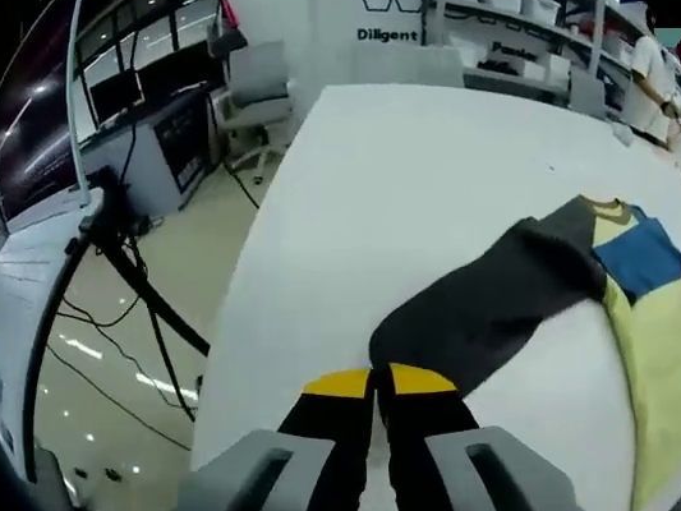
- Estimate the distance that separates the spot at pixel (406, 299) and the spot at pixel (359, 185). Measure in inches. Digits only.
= 7.3
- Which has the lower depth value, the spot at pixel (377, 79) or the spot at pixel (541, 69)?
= spot at pixel (377, 79)
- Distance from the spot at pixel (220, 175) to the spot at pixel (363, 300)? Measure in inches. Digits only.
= 85.6
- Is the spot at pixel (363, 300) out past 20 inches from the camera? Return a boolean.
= False
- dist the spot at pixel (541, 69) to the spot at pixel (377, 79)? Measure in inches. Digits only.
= 72.7
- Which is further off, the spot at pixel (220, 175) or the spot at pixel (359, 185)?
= spot at pixel (220, 175)
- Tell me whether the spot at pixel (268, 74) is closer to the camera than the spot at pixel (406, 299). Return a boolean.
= False
